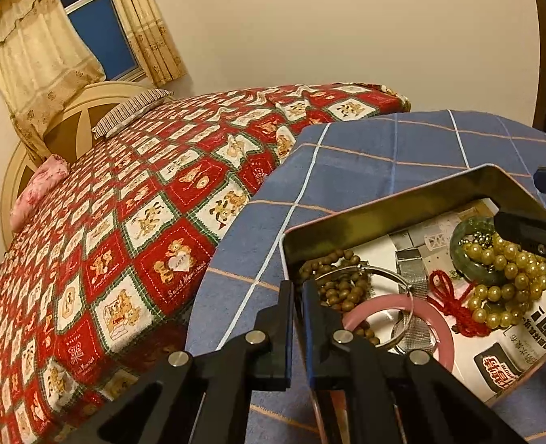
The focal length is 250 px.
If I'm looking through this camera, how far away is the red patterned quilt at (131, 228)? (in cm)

32.4

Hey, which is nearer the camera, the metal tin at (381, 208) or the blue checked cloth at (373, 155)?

metal tin

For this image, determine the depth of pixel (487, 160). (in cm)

20.9

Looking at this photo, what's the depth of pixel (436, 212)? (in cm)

18.2

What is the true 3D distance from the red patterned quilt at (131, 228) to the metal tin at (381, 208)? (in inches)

12.9

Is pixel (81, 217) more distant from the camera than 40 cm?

yes

